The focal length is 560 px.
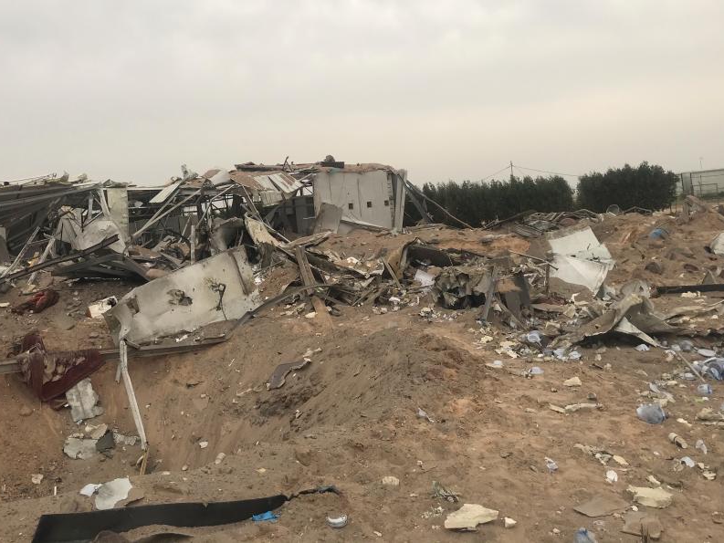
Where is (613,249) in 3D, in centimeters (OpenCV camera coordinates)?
(568, -50, 1287)

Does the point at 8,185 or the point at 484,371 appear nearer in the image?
the point at 484,371

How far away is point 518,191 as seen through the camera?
82.4 ft

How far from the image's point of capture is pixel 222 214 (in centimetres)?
1358

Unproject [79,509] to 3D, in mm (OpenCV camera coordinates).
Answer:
(-1682, 1420, 3259)

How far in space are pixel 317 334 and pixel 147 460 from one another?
8.33 feet

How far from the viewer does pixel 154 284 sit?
25.3ft

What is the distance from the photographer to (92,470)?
20.5ft

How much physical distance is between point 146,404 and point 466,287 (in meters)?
4.45

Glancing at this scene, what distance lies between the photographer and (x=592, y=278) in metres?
8.95

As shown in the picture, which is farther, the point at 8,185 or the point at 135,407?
the point at 8,185

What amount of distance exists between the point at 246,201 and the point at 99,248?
4.77 meters

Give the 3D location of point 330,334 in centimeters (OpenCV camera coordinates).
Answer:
(-42, 83, 730)

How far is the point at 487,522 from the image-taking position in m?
3.08

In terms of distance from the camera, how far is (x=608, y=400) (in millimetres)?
4724

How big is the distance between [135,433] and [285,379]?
2002mm

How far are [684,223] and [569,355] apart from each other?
11.7 m

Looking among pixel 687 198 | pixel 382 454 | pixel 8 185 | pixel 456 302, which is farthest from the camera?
pixel 687 198

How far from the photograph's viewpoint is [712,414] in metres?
4.28

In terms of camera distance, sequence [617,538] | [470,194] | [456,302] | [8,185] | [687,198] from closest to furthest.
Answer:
1. [617,538]
2. [456,302]
3. [8,185]
4. [687,198]
5. [470,194]

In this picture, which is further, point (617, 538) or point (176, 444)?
point (176, 444)

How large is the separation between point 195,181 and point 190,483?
12.1 meters

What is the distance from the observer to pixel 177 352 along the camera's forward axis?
731 centimetres
